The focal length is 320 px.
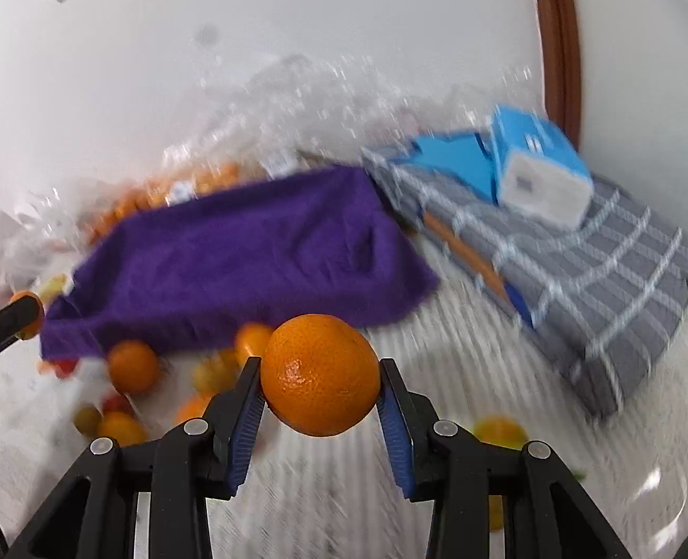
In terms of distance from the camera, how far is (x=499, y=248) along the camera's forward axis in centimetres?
18.9

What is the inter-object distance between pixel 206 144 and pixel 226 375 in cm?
40.0

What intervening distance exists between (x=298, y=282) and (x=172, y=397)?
0.130 meters

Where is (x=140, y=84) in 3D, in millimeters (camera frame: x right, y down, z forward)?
(-333, -332, 387)

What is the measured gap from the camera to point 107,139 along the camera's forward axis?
0.433 m

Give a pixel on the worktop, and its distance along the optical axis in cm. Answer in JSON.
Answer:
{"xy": [315, 513], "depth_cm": 12.6}

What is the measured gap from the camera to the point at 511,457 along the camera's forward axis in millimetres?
65

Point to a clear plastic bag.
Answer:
(189, 190)

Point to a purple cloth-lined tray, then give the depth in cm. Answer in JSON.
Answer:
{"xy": [236, 262], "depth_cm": 28.7}

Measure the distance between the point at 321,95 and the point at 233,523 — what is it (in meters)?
0.493

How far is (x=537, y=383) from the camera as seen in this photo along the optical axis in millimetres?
160

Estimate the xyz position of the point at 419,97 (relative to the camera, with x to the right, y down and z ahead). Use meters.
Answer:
(0.117, -0.273, 0.420)

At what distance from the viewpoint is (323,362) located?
0.300 ft

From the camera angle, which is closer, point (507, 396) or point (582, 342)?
point (582, 342)

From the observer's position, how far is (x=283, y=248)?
0.288 metres

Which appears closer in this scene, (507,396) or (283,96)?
(507,396)

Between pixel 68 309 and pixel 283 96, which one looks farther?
pixel 283 96

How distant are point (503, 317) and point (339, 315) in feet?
0.369

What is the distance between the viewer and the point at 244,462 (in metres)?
0.069

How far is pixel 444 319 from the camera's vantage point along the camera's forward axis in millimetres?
210
